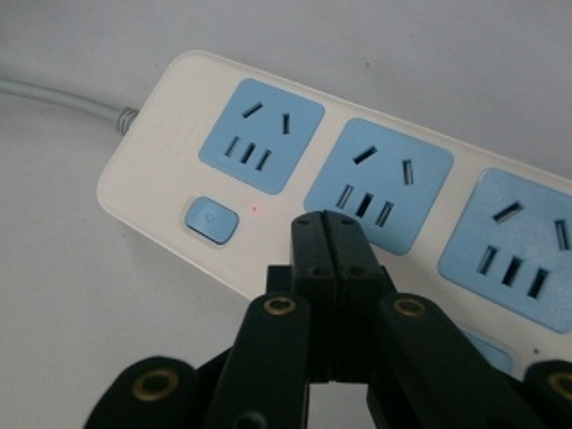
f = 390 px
Operator: To drag the power strip away from the small blue button @ (210, 218), should I pull it leftward in the picture?
a: no b: yes
Robot: a
Operator: Which direction, right or left as seen by the camera, moves the small blue button @ (210, 218) horizontally farther from the power strip?
a: right b: left
Robot: b
